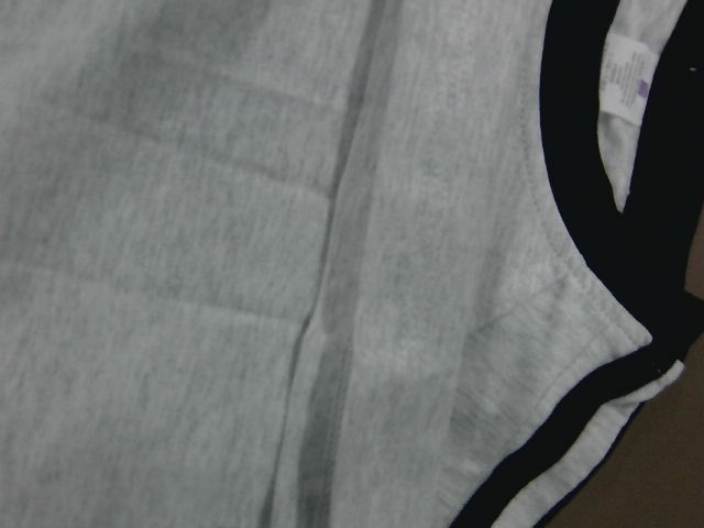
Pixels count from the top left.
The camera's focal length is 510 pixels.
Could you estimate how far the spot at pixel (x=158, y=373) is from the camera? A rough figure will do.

15cm from the camera.

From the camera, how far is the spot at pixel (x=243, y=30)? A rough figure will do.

I'd say 14cm.

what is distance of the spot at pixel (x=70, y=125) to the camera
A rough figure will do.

I'd estimate 14cm.

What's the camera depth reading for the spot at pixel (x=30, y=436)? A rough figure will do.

That's 14cm.

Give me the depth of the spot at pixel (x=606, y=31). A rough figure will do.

Approximately 16cm.

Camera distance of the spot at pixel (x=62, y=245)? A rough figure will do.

The depth is 14cm.

